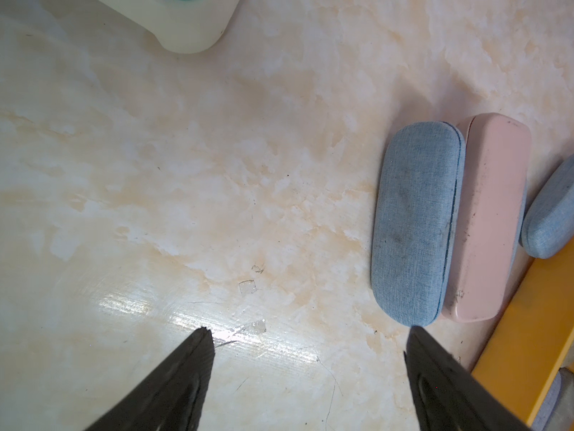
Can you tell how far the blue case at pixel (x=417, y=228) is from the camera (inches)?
7.0
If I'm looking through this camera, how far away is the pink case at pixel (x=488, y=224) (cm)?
18.1
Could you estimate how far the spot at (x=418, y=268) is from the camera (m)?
0.178
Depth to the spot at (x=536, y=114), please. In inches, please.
10.7
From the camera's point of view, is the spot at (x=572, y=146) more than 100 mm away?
yes
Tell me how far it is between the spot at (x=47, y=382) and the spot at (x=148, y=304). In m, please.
0.068
